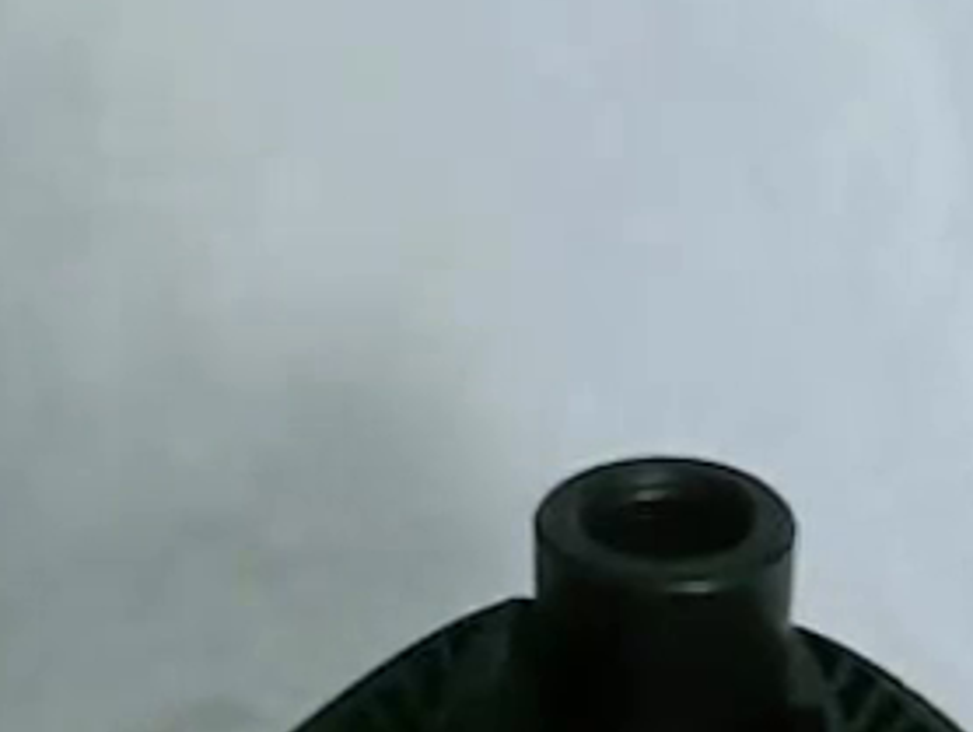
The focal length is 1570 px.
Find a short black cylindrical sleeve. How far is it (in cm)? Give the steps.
Location: (663, 614)
Edges: (537, 713), (785, 722)
Apparent size = √((785 − 537)² + (722 − 713)²) = 248 px
True size ≈ 2.0 cm
Distance = focal length × true size ÷ apparent size = 1570 × 2.0 ÷ 248 = 12.7 cm
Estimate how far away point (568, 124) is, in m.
0.190
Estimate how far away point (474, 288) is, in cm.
18.9
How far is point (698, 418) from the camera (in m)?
0.186
